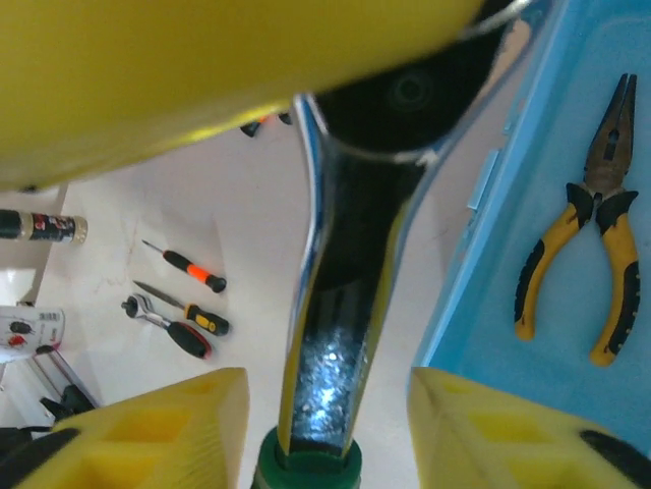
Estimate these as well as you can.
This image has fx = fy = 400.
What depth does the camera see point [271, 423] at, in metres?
Around 0.350 metres
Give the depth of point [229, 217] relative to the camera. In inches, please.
Around 15.7 inches
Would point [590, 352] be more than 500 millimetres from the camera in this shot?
Nope
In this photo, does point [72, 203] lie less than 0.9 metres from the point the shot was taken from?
Yep
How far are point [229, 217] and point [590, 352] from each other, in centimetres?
Around 31.4 centimetres
